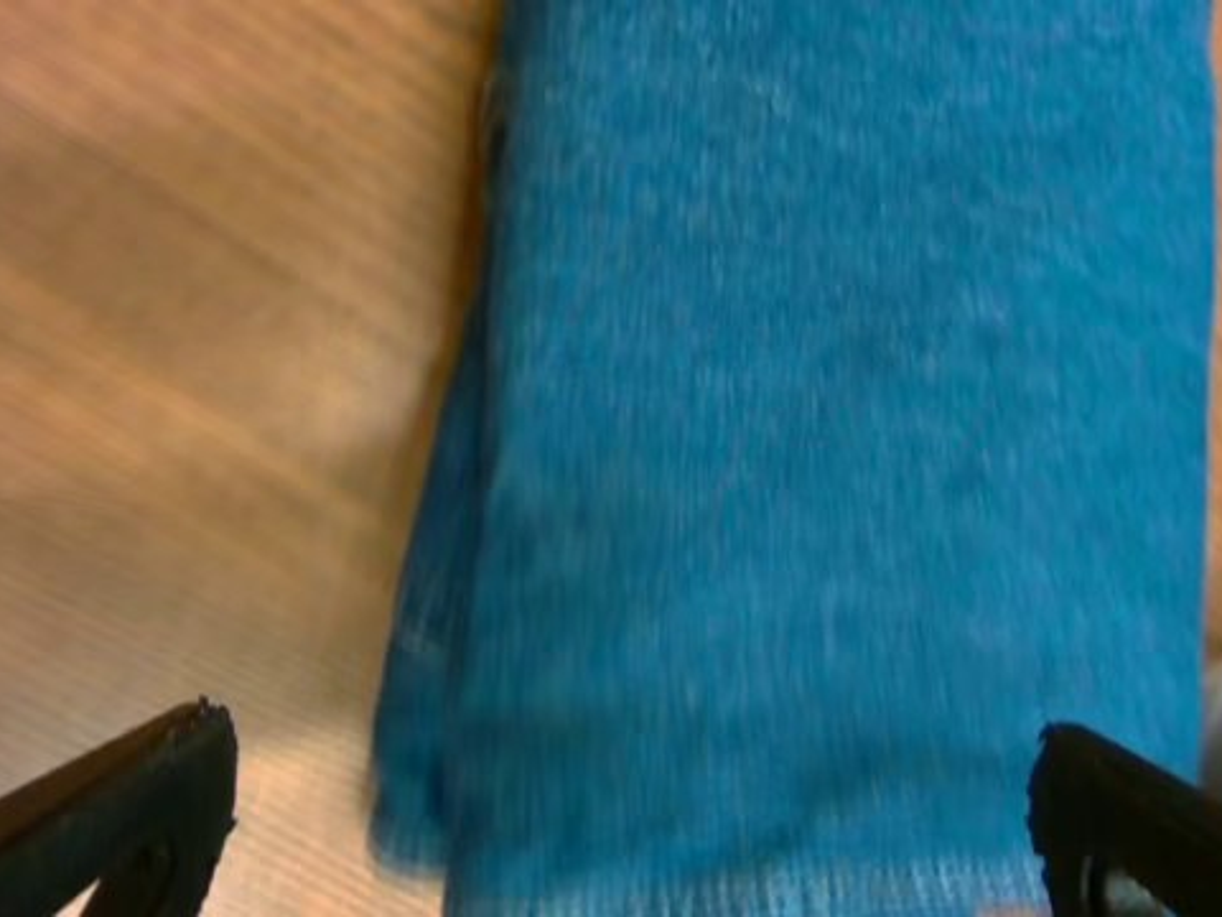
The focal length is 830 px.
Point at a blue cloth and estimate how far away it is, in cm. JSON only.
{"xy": [810, 536], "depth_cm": 19.1}
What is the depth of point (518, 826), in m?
0.161
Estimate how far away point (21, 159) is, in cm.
18.4
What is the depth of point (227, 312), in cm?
19.9
